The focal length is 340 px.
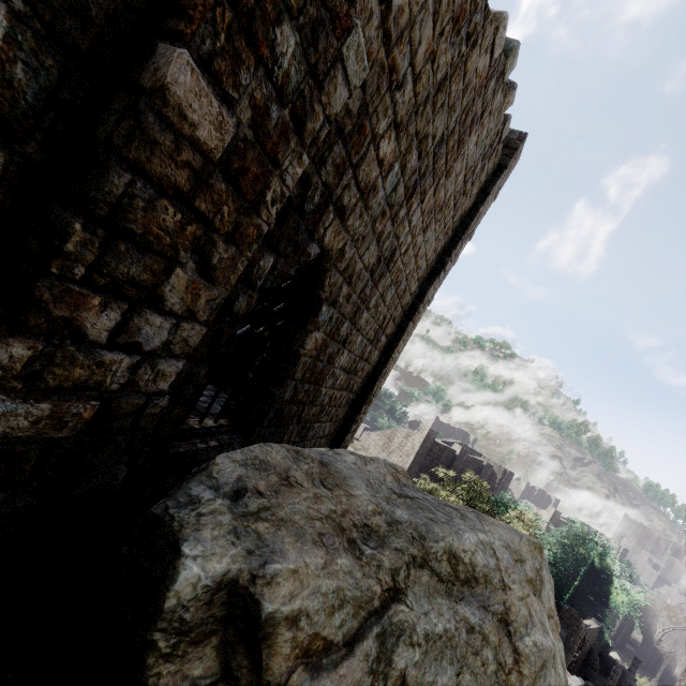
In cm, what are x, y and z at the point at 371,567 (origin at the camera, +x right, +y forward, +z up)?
(23, 276, -181)

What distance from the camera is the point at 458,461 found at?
37.6 m

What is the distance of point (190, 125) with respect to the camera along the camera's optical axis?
1.89m

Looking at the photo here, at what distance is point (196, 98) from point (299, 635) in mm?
3051

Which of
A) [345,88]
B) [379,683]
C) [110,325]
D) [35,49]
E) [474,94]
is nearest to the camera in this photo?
[35,49]

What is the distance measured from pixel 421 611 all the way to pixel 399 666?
52 cm

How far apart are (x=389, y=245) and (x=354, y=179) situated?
2492 mm

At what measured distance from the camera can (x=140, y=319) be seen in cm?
226

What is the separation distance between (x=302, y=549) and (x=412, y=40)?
16.9 ft

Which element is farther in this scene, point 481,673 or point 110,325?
point 481,673

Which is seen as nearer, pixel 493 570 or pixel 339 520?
pixel 339 520

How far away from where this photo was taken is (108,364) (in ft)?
7.30

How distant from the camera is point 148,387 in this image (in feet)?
8.63

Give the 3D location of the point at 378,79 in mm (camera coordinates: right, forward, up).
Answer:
(391, 3734, 2865)

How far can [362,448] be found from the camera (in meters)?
17.5

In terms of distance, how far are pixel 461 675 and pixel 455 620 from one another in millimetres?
372

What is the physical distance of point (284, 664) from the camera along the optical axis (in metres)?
1.87

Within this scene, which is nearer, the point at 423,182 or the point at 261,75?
the point at 261,75

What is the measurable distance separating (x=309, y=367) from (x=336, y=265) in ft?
6.58

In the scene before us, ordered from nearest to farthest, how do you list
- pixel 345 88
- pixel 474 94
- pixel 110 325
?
pixel 110 325, pixel 345 88, pixel 474 94

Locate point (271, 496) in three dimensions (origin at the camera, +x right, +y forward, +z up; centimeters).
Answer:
(-52, 251, -112)

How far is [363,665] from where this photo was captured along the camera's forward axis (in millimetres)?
2223

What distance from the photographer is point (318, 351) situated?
247 inches
